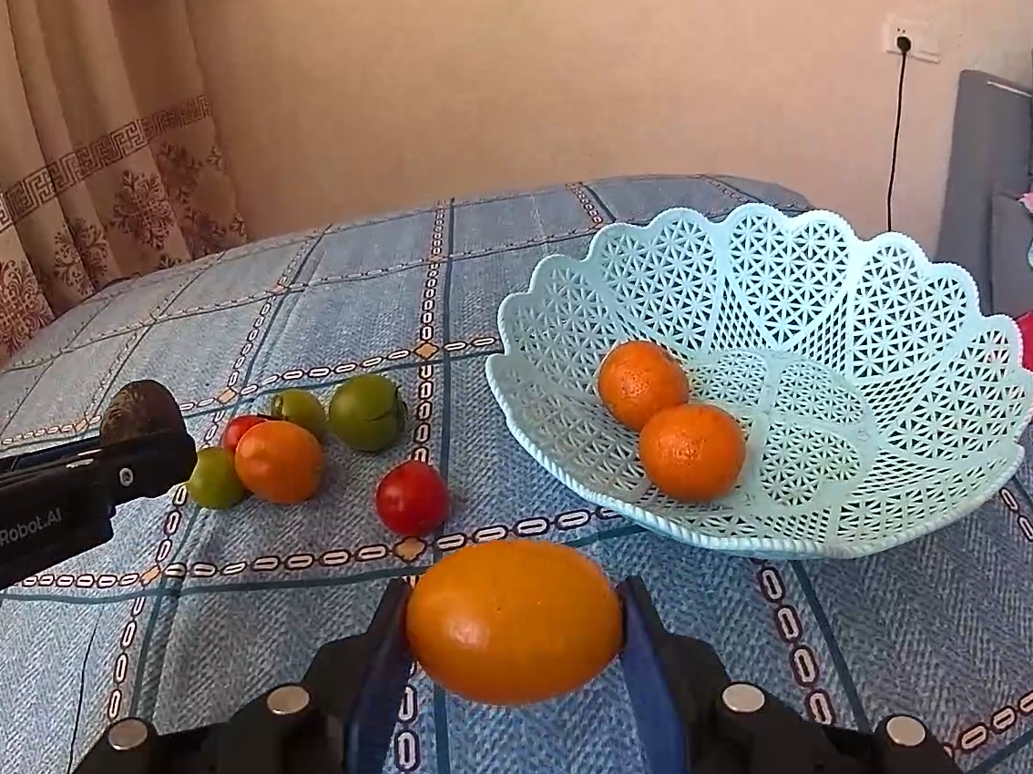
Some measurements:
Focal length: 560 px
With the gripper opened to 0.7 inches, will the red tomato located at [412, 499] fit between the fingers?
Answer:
no
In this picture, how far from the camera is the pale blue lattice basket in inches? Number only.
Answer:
8.4
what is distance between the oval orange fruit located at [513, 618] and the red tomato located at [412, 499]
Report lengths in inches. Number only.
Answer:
4.4
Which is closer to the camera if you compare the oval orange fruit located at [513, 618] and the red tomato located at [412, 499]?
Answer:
oval orange fruit
